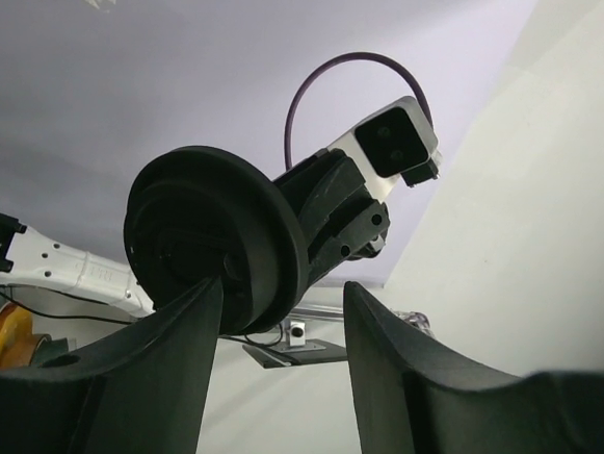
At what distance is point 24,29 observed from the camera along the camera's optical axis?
593 millimetres

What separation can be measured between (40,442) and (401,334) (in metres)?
0.067

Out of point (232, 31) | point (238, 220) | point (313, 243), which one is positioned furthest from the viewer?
point (232, 31)

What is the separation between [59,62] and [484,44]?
690 mm

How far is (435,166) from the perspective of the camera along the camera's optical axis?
0.922 ft

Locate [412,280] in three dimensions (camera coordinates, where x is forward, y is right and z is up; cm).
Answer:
(103.8, 28.0, -13.6)

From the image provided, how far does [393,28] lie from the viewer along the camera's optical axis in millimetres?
659

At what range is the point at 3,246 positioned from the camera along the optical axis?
440mm

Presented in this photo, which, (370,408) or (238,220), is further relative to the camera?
(238,220)

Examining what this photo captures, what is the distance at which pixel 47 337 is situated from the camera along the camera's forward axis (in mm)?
819

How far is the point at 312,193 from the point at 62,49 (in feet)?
1.923

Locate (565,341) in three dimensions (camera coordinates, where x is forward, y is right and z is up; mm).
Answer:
(1256, 815, -353)

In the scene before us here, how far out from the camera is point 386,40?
667 millimetres

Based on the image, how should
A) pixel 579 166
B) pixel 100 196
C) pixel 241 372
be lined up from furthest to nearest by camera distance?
1. pixel 241 372
2. pixel 579 166
3. pixel 100 196

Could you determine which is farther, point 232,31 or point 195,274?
point 232,31

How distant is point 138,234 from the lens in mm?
170

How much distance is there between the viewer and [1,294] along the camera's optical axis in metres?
0.770

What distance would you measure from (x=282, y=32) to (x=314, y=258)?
20.67 inches

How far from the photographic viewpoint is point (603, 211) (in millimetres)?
1004

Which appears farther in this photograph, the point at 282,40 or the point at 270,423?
the point at 270,423

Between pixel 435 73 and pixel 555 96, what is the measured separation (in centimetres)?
31.0

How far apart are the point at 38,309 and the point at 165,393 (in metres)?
0.897

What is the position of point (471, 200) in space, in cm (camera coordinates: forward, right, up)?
(93.6, 38.8, 6.1)
